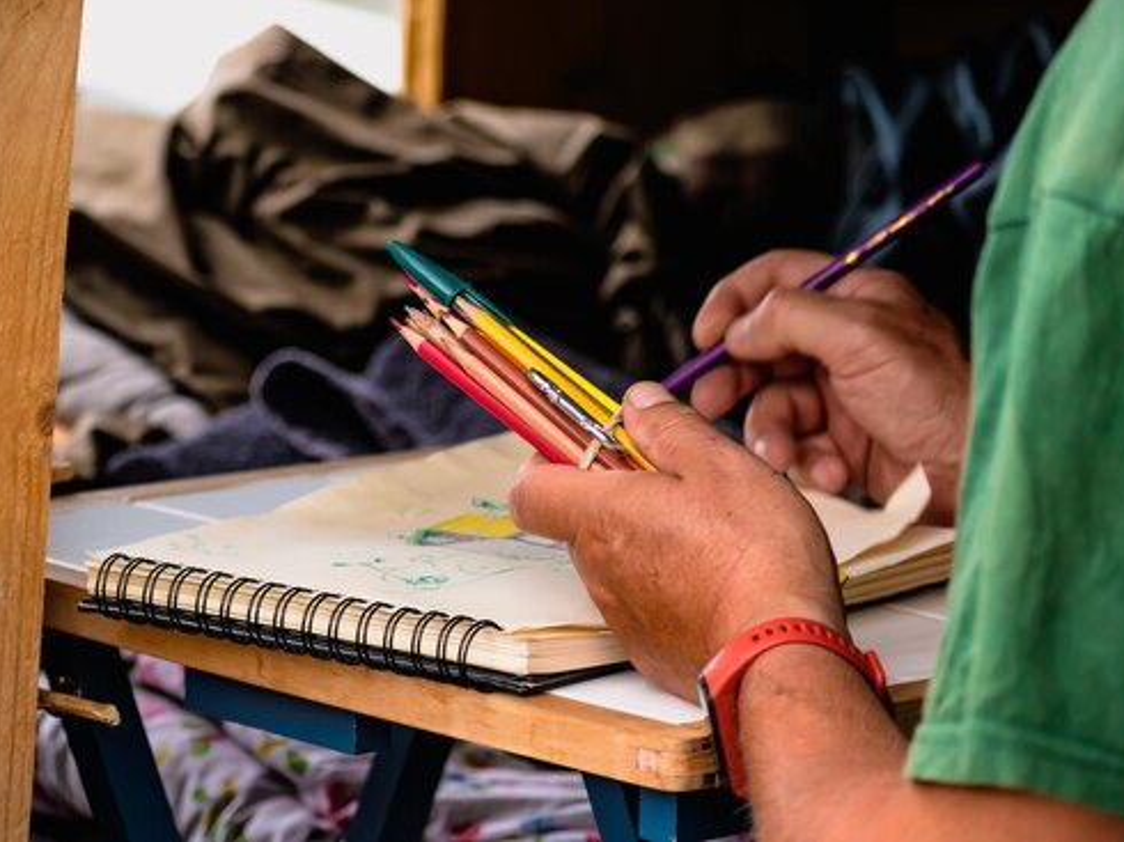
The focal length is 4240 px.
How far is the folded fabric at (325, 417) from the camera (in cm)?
197.6
